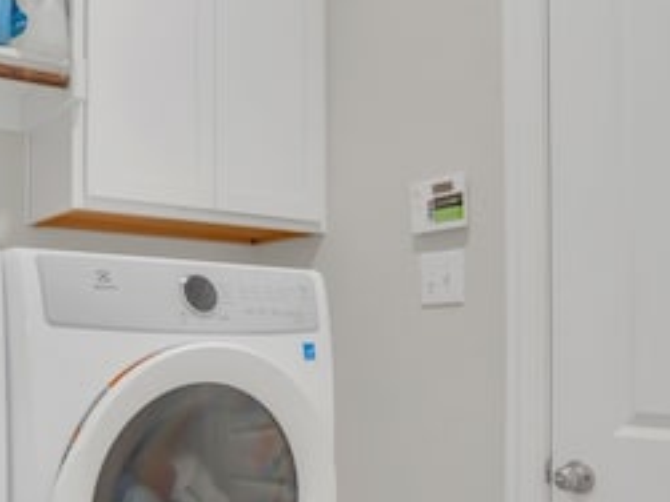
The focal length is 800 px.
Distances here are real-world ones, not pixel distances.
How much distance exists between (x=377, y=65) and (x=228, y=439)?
1085 millimetres

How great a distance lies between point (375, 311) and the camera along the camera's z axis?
1979mm

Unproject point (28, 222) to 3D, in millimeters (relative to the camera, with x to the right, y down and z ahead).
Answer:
(-785, -76, 1956)

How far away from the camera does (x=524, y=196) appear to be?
5.57 feet

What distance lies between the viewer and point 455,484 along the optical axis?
5.76 ft

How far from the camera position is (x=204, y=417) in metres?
1.28

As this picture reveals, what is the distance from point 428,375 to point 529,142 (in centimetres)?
53

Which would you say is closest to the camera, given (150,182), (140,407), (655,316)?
(140,407)

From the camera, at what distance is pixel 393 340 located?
1.93 metres

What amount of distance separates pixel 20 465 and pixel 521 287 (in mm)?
1046

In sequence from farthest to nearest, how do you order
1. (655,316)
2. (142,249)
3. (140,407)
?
(142,249) → (655,316) → (140,407)

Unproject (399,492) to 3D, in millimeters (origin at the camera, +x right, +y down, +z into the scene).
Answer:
(141, 564, 1868)

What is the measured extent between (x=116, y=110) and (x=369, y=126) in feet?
2.05

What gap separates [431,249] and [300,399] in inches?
25.3

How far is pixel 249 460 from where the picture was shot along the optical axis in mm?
1339

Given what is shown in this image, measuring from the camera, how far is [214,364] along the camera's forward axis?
4.03ft

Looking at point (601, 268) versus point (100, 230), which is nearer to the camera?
point (601, 268)

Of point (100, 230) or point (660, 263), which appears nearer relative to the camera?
point (660, 263)

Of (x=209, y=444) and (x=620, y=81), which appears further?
(x=620, y=81)

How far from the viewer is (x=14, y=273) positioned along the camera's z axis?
1.09 meters

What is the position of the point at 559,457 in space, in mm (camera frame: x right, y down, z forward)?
(413, 402, 1607)

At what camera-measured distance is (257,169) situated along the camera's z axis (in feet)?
6.62

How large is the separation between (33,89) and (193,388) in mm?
971
